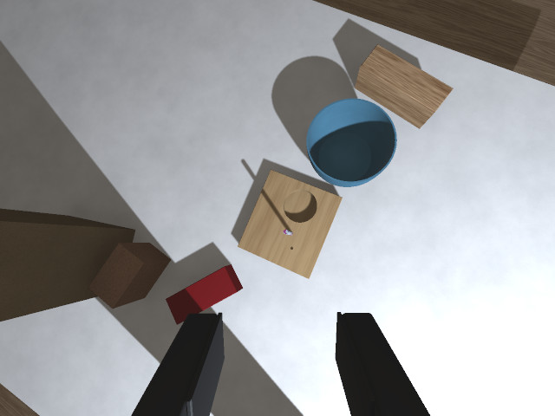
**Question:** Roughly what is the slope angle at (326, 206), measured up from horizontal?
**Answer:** 0°

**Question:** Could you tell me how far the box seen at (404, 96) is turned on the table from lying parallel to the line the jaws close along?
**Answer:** 39°

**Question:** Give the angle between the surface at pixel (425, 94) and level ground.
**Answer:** 0°

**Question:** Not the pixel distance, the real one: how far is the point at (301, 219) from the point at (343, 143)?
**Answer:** 13cm

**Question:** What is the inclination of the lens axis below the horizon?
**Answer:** 80°

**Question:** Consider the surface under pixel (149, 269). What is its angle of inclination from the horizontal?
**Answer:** 90°

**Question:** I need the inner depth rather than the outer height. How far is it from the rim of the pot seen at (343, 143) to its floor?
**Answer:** 7cm

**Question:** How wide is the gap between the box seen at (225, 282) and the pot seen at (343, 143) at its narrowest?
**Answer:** 18cm

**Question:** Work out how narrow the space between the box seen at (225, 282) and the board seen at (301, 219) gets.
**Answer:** 3cm

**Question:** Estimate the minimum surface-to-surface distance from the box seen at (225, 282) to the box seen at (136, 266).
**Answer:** 4cm

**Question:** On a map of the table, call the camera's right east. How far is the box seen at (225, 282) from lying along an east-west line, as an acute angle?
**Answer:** 29°

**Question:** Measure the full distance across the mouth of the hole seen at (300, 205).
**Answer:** 5cm

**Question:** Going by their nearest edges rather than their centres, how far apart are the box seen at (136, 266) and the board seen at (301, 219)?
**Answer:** 11cm

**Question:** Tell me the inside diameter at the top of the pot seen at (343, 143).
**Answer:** 10cm

